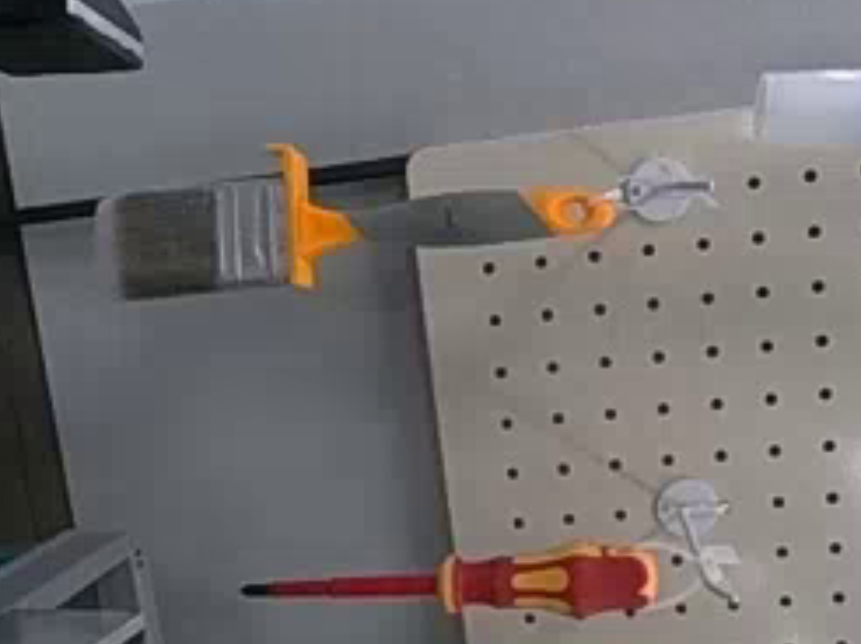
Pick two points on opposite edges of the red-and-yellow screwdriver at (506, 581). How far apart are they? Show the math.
Actual size ≈ 15.8 cm
Opposite edges: (323, 581), (656, 581)
Size in the image = 656 - 323 = 333 px
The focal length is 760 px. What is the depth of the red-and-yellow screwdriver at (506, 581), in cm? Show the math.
Depth = focal length · actual size / size in the image = 760 · 15.8 / 333 = 36.1 cm
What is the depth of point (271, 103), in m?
0.452
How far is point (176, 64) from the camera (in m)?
0.453
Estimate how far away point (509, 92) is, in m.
0.436
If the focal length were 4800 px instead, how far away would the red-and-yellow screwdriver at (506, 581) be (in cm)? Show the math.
Depth = focal length · actual size / size in the image = 4800 · 15.8 / 333 = 227.7 cm
